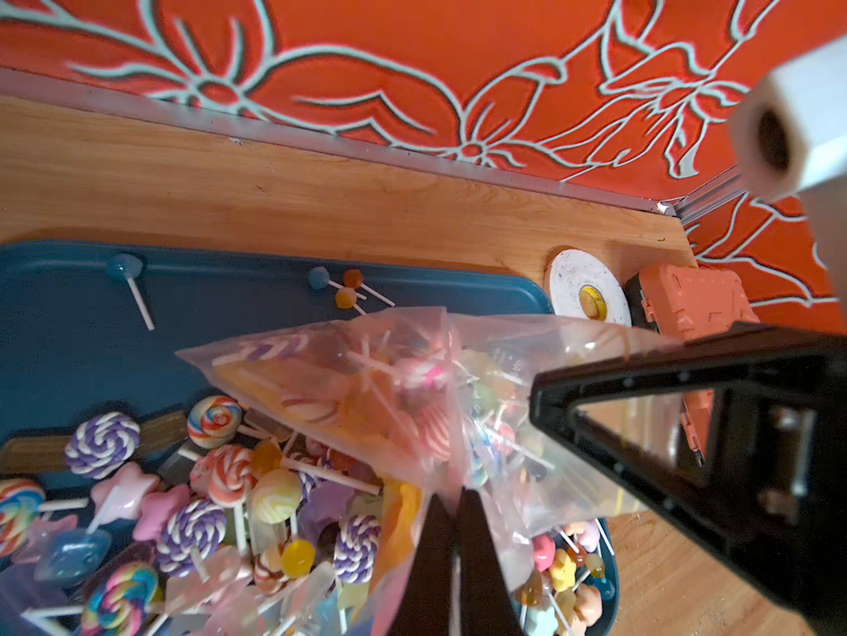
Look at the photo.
<question>Project the fingertip-to-white tape roll near [591, 289] vector onto the approach axis: how long is it?</question>
<answer>about 0.299 meters</answer>
<question>How far is the fingertip position from the tray near [73, 330]?</question>
<answer>about 0.214 meters</answer>
<question>I need to center on the white tape roll near [591, 289]. Shift left or right?</question>
<answer>right</answer>
